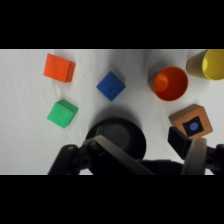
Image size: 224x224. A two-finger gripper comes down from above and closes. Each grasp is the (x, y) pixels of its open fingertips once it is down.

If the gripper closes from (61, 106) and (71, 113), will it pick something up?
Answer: No

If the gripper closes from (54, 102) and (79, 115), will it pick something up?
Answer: Yes

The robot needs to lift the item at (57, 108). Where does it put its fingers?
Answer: [[52, 104], [78, 119]]

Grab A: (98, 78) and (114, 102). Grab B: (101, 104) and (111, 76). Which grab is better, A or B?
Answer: A

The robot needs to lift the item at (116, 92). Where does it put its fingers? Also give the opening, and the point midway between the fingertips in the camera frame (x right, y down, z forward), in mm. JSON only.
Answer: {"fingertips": [[101, 76], [121, 96]], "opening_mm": 78, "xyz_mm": [-3, -76, 337]}

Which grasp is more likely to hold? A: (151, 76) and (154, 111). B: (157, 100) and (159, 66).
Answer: B

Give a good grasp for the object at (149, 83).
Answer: [[156, 99], [161, 67]]

